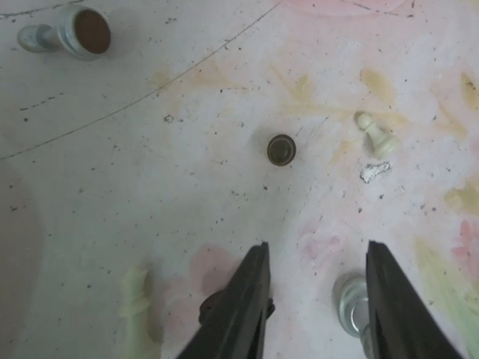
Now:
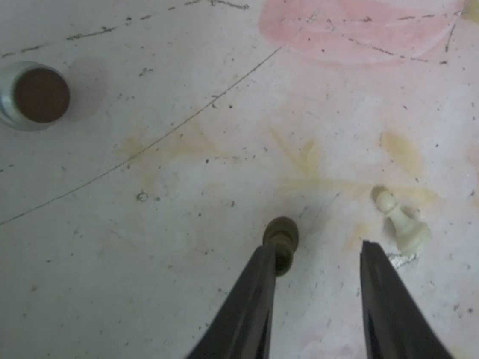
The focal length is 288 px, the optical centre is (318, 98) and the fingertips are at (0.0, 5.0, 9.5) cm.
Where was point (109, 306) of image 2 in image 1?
[142, 205]
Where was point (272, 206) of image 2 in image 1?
[274, 126]
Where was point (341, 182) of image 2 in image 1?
[329, 108]
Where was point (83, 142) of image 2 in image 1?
[120, 75]
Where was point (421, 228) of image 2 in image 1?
[393, 143]
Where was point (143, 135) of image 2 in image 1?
[170, 70]
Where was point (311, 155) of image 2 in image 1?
[305, 87]
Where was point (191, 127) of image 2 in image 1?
[208, 64]
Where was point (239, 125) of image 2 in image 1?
[247, 63]
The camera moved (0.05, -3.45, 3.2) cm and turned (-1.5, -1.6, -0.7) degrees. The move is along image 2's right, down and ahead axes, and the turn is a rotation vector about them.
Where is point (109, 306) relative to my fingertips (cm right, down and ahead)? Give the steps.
Match in image 1: (142, 205)
Lens distortion: small
Corrected for the turn = (142, 205) rotated by (1.5, 1.6, 0.7) degrees = (153, 193)
Disparity in y = 193 − 306 = -113 px
Pixels from centre = 193 − 98 = 95 px
Depth = (focal length × move down − pixels from centre × move ahead) / disparity = (288 × (-3.45) − 95 × 3.2) / (-113) = (-993.6 − 304) / (-113) = -1297.6 / (-113) = 11.5 cm
Right of the camera ≈ -8.4 cm
Down from the camera ≈ 7.8 cm
From the fingertips = (right, down, depth) − fingertips = (-8.4, 7.8, 11.5) − (0.0, 5.0, 9.5) = (-8.4, 2.8, 2.0) cm
Would the fingertips close on that exact spot? no
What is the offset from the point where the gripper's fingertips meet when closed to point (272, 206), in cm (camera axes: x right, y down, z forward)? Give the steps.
Match in image 1: (274, 126)
Lens distortion: small
Corrected for the turn = (274, 126) rotated by (1.5, 1.6, 0.7) degrees = (282, 118)
Disparity in y = 118 − 206 = -88 px
Pixels from centre = 118 − 98 = 20 px
Depth = (focal length × move down − pixels from centre × move ahead) / disparity = (288 × (-3.45) − 20 × 3.2) / (-88) = (-993.6 − 64) / (-88) = -1057.6 / (-88) = 12.0 cm
Right of the camera ≈ -1.9 cm
Down from the camera ≈ 4.2 cm
From the fingertips = (right, down, depth) − fingertips = (-1.9, 4.2, 12.0) − (0.0, 5.0, 9.5) = (-1.9, -0.8, 2.5) cm
Would the fingertips close on that exact spot? no
